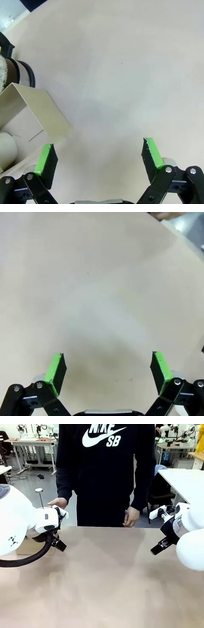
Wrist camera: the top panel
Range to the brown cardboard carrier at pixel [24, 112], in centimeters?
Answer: 25.7 cm
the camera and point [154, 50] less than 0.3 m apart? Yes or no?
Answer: yes
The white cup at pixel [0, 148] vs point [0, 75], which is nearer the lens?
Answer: point [0, 75]
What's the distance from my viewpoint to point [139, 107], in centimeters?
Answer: 23.7 cm
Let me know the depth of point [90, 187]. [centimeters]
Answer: 23.4 cm
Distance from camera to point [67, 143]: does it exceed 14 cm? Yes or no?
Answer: yes
